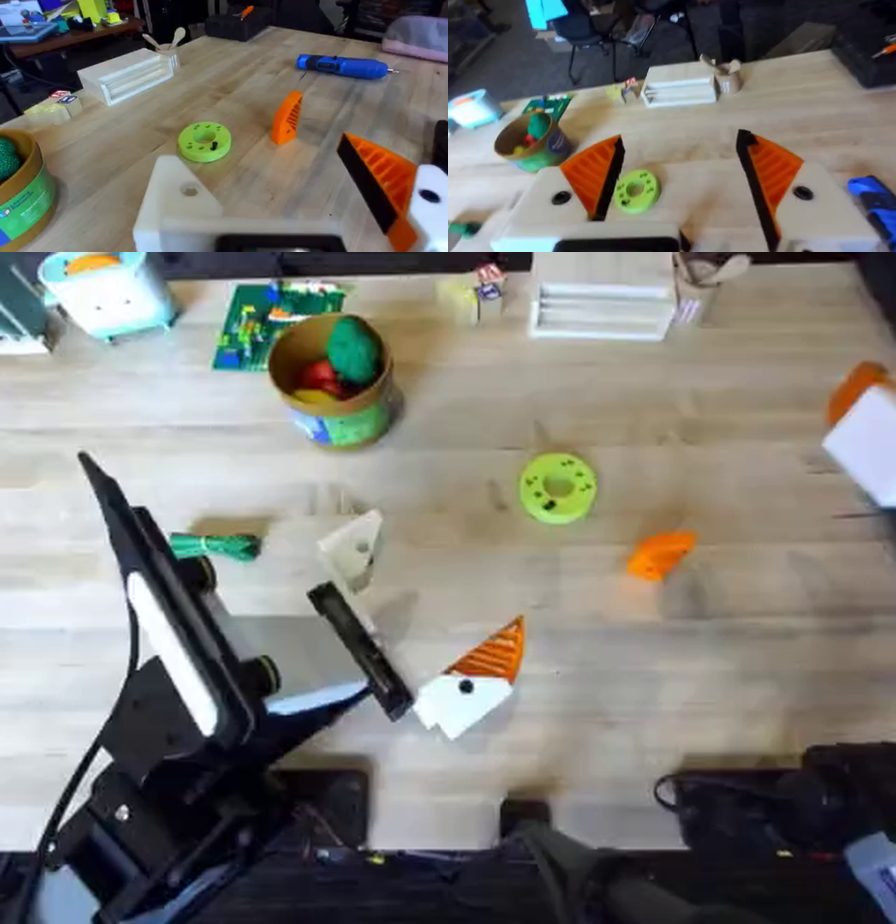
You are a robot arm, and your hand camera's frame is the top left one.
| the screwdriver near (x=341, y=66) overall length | 24.1 centimetres |
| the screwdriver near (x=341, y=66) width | 4.3 centimetres |
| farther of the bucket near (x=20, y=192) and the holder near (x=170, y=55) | the holder |
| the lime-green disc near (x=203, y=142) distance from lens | 44.2 centimetres |
